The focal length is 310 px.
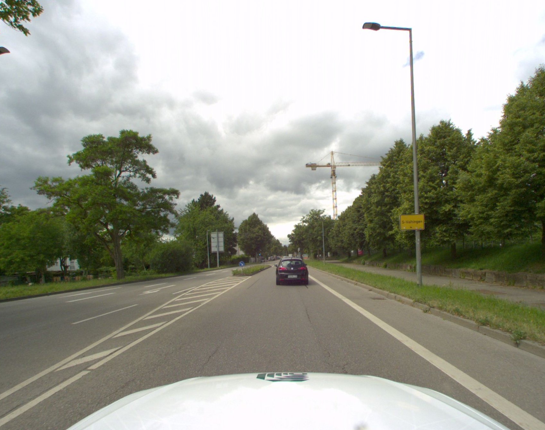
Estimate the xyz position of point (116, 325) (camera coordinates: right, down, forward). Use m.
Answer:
(-3.49, 2.47, 6.75)

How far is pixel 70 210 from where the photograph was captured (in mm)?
26272

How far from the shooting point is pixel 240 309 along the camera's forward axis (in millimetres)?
8479

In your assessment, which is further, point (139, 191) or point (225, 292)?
point (139, 191)

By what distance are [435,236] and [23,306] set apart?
2347 cm

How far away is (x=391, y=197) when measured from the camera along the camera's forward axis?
32.1 m

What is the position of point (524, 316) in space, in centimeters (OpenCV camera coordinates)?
(467, 185, 548)

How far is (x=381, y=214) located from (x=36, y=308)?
29.8 metres

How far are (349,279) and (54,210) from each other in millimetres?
23745

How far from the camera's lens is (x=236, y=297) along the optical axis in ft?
36.6

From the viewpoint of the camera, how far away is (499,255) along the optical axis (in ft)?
63.9

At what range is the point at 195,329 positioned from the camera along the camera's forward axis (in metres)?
6.24

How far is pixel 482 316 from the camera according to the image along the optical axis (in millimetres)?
5806

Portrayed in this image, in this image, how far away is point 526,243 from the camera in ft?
61.6

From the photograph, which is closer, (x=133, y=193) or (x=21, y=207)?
(x=133, y=193)

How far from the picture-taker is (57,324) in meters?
7.16

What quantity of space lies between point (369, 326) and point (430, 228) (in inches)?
767

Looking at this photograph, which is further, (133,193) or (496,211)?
(133,193)

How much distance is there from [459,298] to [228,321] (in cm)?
606

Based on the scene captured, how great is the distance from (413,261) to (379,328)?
2608 cm

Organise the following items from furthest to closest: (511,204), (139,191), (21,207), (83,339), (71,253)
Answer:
(21,207), (71,253), (139,191), (511,204), (83,339)

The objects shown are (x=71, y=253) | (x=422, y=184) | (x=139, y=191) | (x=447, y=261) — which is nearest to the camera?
(x=422, y=184)

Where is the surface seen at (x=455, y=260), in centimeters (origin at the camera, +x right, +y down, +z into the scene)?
(1399, 345, 2324)
